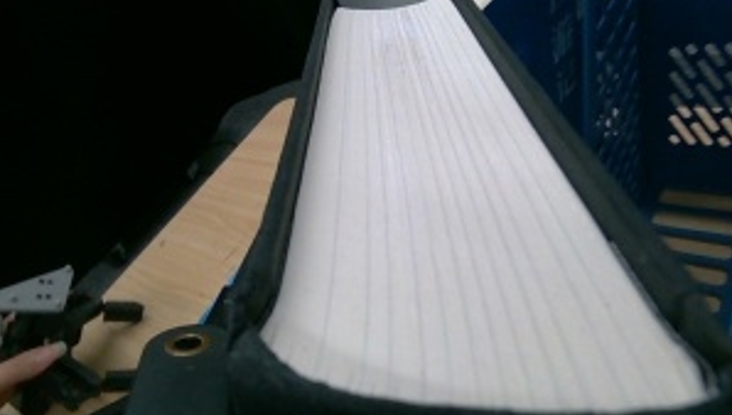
Under 30 cm from the camera, the surface at x=222, y=281?
Answer:
no
camera to the surface at x=676, y=165 distance pls
Roughly is fine.
Answer:
42 cm
Tell me the distance between the surface at x=55, y=288 and the surface at x=676, y=165. Roughly is fine.
Answer:
54 cm
Distance of the surface at x=47, y=244 from the lens? Roughly is fine.
Answer:
151 cm
